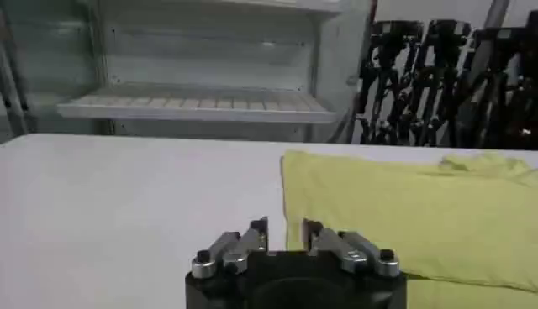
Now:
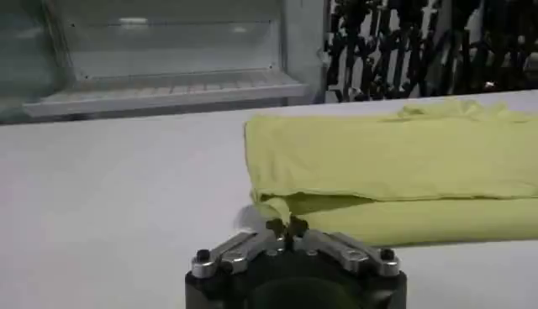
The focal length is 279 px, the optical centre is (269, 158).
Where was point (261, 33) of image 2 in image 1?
[292, 55]
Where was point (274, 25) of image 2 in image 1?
[307, 49]
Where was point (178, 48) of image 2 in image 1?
[210, 61]
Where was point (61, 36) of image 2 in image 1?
[101, 39]
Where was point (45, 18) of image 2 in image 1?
[89, 21]
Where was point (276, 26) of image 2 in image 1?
[310, 50]
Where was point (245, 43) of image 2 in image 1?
[275, 63]
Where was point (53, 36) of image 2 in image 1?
[93, 39]
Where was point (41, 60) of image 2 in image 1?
[79, 61]
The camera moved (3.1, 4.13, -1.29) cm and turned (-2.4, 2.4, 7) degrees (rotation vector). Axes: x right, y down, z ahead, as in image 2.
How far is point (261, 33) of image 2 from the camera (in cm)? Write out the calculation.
Match in image 1: (292, 55)
Lens distortion: small
Without the rotation = (292, 55) rotated by (2.4, -2.4, -7) degrees = (267, 40)
Disparity in y = 40 - 33 = 7 px, too small to triangulate
Estimated depth ≈ 123.4 cm
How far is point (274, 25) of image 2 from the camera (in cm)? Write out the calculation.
Match in image 1: (307, 49)
Lens distortion: small
Without the rotation = (307, 49) rotated by (2.4, -2.4, -7) degrees = (281, 33)
Disparity in y = 33 - 25 = 8 px, too small to triangulate
Estimated depth ≈ 123.3 cm
